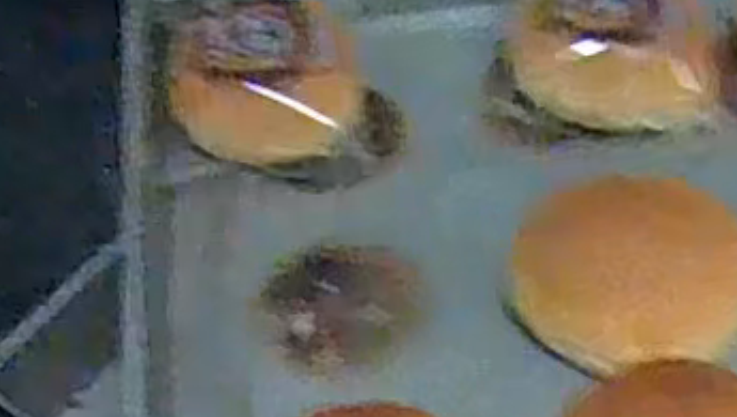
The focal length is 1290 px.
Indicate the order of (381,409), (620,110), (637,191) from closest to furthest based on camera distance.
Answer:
(381,409), (637,191), (620,110)

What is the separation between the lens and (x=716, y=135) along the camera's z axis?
61.5 centimetres

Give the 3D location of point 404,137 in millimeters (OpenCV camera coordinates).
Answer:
(18, -34, 633)

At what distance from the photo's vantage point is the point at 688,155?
61.2 cm

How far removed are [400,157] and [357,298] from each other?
87 millimetres

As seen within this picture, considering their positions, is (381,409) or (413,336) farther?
(413,336)

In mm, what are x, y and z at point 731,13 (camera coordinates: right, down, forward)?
(189, -101, 682)

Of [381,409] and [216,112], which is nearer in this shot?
[381,409]

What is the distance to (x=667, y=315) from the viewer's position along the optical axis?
0.533m

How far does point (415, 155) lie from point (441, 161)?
1.3 cm

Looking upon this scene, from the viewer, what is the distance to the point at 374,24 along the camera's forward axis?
68.2 cm

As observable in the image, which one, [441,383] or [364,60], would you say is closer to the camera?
[441,383]

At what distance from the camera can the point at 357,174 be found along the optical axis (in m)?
0.621

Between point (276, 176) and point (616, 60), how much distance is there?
6.66 inches

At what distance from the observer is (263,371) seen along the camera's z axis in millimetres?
549

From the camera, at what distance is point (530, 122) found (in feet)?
2.032

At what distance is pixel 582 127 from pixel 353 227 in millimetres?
117

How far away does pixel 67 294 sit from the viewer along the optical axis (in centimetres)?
59.8

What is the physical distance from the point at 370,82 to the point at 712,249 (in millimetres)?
204

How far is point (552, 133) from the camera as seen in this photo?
61.1 centimetres

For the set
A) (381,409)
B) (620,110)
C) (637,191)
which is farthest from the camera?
(620,110)

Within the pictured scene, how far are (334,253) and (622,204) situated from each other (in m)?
0.134

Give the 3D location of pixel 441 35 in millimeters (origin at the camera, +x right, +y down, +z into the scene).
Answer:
(38, -90, 674)
